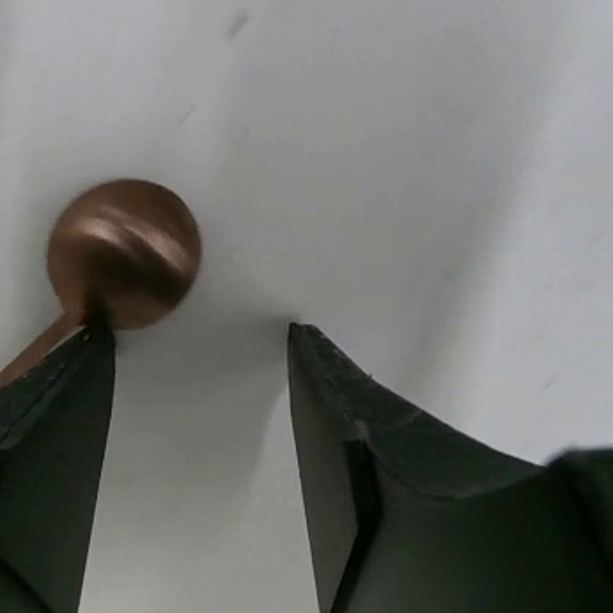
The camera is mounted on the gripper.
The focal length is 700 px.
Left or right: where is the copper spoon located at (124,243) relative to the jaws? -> Left
